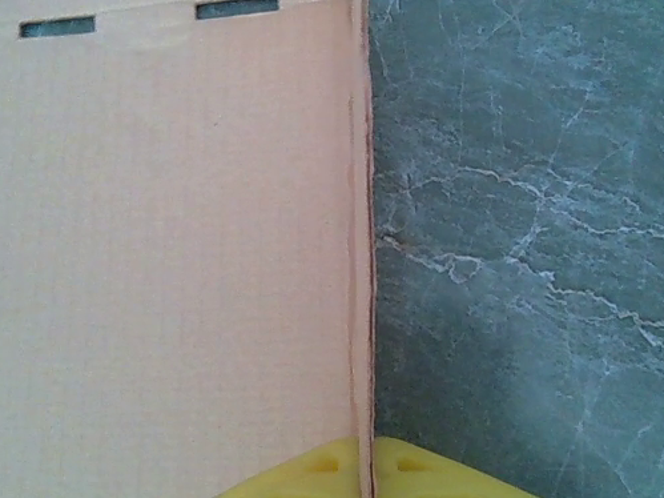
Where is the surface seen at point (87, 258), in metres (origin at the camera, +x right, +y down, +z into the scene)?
(-0.053, 0.002, 0.117)

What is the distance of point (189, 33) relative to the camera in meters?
0.124

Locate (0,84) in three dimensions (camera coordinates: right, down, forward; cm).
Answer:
(-7.9, -3.9, 13.1)

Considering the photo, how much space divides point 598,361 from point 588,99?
0.054m

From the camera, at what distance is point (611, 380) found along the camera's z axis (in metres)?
0.094

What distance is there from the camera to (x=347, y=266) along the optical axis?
10.6 cm

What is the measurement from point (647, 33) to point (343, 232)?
77 millimetres

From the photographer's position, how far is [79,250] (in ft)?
0.387

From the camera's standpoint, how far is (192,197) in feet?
0.379

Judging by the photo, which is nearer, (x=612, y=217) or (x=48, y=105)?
(x=612, y=217)

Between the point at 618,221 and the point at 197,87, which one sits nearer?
the point at 618,221

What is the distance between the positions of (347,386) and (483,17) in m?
0.085

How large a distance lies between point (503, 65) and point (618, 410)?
7.4cm

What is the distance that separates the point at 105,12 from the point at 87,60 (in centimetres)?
1.3

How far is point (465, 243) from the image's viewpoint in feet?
0.342

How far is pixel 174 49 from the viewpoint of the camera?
4.89 inches

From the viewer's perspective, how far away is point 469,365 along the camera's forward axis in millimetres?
99

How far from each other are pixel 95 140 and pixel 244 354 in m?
0.061

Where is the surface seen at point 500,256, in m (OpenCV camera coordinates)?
(0.034, 0.001, 0.102)

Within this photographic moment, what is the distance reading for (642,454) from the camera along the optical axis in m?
0.090
